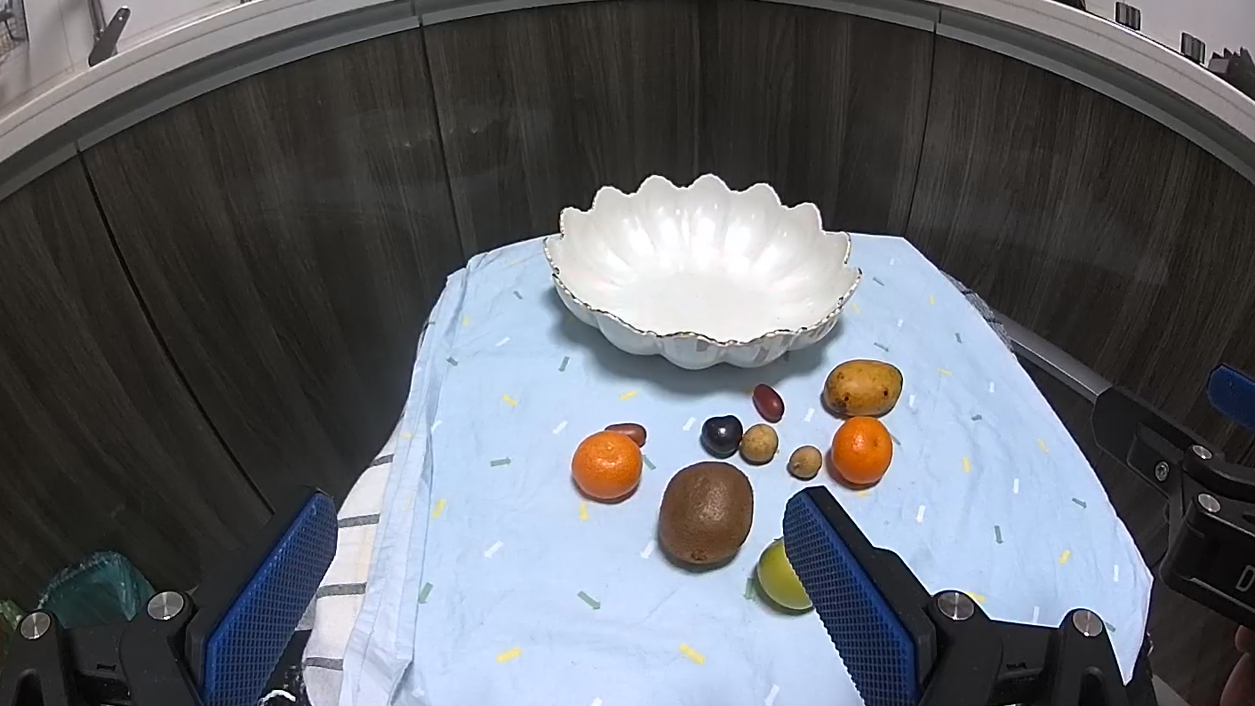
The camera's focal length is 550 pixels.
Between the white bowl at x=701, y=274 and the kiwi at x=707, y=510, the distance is 12.3 inches.
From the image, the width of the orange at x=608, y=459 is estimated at 1.7 inches.
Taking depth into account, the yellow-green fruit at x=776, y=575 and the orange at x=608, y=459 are 5.0 inches apart.
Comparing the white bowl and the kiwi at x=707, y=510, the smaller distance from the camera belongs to the kiwi.
